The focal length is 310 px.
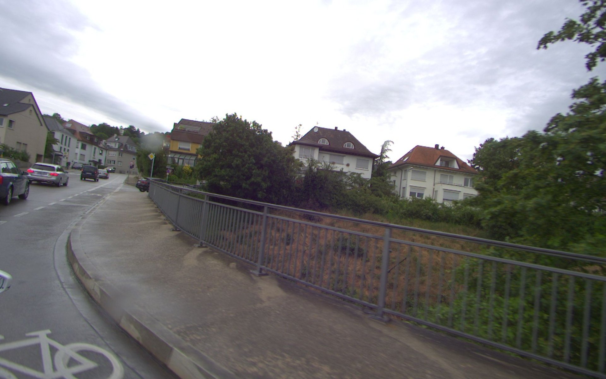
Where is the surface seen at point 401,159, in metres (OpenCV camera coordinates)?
(20.37, -7.83, 65.16)

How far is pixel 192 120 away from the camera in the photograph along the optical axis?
185 ft

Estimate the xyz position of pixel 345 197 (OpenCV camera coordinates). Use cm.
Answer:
(461, -9, 3511)

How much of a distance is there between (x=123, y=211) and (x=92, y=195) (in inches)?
360

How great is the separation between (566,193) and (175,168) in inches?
1961

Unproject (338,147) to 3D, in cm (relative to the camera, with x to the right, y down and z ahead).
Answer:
(626, -881, 5713)

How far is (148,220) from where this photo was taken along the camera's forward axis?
10.2m

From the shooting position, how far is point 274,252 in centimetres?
2772

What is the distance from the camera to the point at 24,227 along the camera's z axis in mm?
7451

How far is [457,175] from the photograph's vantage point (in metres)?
59.6

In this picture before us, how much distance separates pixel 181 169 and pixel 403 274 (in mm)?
35851

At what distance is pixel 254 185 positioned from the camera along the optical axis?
1142 inches

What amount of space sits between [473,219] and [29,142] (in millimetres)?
67778

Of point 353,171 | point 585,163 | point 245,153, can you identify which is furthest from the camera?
point 353,171

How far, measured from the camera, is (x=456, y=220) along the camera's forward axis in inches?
1475

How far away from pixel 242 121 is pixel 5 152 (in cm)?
3914

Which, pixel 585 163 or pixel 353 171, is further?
pixel 353 171

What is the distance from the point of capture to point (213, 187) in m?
29.4

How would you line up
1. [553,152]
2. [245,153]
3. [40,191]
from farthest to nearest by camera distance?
[245,153] > [40,191] > [553,152]

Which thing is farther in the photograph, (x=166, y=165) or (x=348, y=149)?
(x=348, y=149)

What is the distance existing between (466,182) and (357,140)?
79.3ft

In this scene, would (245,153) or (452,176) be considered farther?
(452,176)

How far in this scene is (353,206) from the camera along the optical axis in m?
34.9
